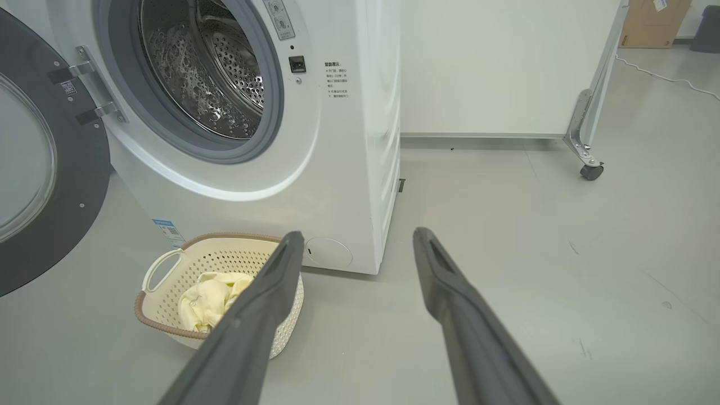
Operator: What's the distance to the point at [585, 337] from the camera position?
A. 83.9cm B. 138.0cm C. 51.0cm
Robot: C.
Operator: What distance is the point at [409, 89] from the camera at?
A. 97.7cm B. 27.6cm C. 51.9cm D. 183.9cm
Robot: A.
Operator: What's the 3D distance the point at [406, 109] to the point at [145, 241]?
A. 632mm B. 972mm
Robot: B.
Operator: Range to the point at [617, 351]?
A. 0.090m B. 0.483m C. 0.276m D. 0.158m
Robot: B.
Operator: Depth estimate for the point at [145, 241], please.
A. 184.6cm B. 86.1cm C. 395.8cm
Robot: B.
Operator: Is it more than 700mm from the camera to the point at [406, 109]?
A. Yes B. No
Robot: A.
